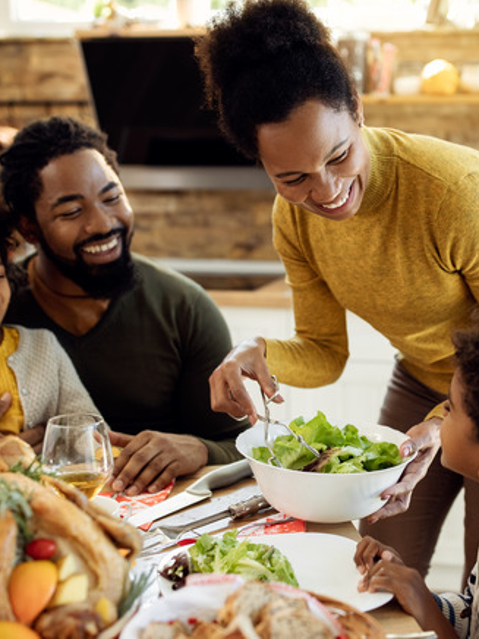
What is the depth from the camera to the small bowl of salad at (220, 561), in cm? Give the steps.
Edges: (159, 568), (292, 566)
True size across the view ≈ 15.3 cm
Apparent size = √((292 − 159)² + (568 − 566)²) = 133 px
Focal length ≈ 890 px
Depth = focal length × true size / apparent size = 890 × 15.3 / 133 = 102.4 cm
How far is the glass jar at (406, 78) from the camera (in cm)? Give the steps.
Edges: (406, 61), (406, 95)
True size across the view ≈ 12.1 cm
Apparent size = 95 − 61 = 34 px
Depth = focal length × true size / apparent size = 890 × 12.1 / 34 = 316.7 cm
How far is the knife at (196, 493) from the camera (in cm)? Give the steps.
Edges: (131, 524), (249, 464)
True size across the view ≈ 19.6 cm
Apparent size = √((249 − 131)² + (524 − 464)²) = 132 px
Depth = focal length × true size / apparent size = 890 × 19.6 / 132 = 132.2 cm
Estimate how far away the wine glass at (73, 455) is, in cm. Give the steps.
Edges: (87, 413), (87, 498)
True size across the view ≈ 11.0 cm
Apparent size = 498 − 413 = 85 px
Depth = focal length × true size / apparent size = 890 × 11.0 / 85 = 115.2 cm
